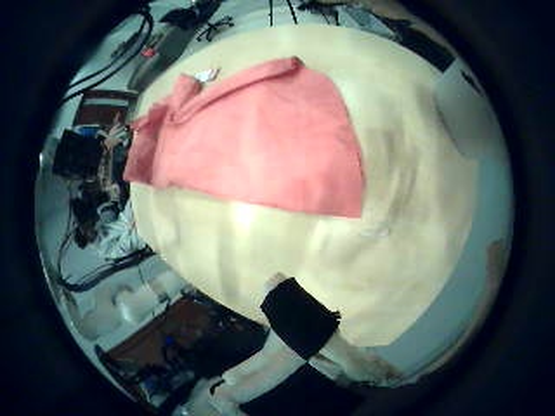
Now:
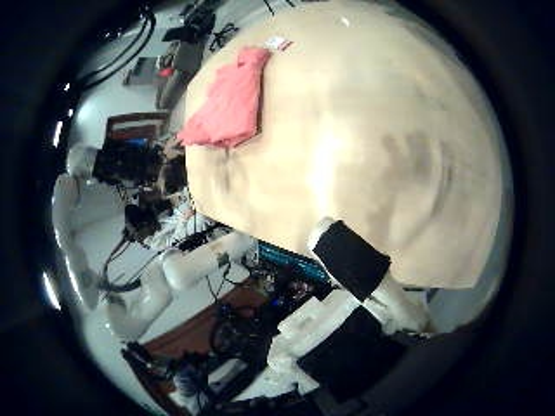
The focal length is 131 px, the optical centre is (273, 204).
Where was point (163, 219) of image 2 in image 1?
[109, 223]
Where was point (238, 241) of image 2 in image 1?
[175, 282]
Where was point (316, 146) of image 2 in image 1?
[235, 241]
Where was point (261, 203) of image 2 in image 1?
[191, 261]
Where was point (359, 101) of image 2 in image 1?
[285, 214]
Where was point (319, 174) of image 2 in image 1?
[237, 263]
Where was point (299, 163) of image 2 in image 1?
[221, 248]
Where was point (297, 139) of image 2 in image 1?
[220, 227]
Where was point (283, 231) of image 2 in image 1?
[211, 288]
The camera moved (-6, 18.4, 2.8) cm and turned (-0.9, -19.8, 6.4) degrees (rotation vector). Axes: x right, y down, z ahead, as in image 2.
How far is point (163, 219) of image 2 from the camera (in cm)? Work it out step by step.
In image 1: (109, 223)
Lens distortion: too large to triangulate
Depth ≈ 118.6 cm
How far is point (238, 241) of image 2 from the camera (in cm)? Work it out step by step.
In image 1: (175, 282)
Lens distortion: too large to triangulate
Depth ≈ 44.5 cm
